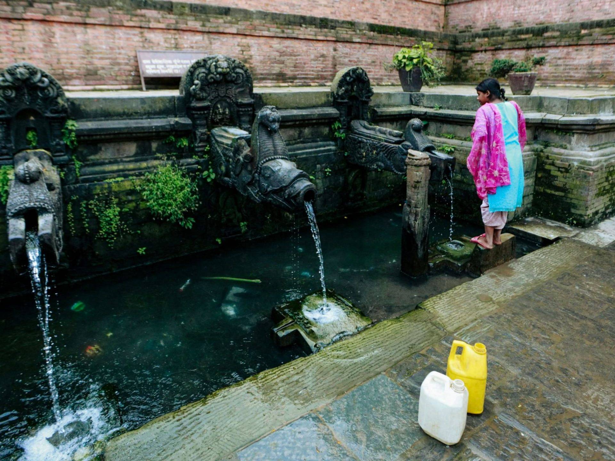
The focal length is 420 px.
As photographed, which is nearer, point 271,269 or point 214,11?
point 271,269

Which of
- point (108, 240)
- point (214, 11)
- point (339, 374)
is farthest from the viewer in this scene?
point (214, 11)

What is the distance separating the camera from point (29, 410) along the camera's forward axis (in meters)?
3.34

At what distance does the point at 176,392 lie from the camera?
352 cm

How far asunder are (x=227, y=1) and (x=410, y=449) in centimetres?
932

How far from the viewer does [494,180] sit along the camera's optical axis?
4.63 m

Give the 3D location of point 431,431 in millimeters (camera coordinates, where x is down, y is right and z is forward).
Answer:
(1204, 740, 2492)

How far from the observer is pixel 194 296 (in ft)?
16.4

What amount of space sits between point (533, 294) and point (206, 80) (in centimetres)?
456

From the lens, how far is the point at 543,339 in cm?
345

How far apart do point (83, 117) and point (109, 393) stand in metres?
3.20

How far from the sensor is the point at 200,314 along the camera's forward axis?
15.2 feet

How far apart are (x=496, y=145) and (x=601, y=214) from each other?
123 inches

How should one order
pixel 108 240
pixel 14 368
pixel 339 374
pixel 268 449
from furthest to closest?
pixel 108 240 → pixel 14 368 → pixel 339 374 → pixel 268 449

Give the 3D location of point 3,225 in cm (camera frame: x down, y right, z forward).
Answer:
(-6, -341, 467)

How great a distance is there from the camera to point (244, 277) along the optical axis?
17.8ft

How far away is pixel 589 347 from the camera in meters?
3.34

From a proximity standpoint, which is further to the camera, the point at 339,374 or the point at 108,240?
the point at 108,240

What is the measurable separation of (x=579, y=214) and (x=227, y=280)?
5.14 m

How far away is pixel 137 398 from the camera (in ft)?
11.3

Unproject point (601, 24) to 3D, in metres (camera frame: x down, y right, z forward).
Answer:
(-4.87, 6.95, 9.83)

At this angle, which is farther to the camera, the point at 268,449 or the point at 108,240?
the point at 108,240

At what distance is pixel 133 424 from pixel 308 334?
1618 millimetres
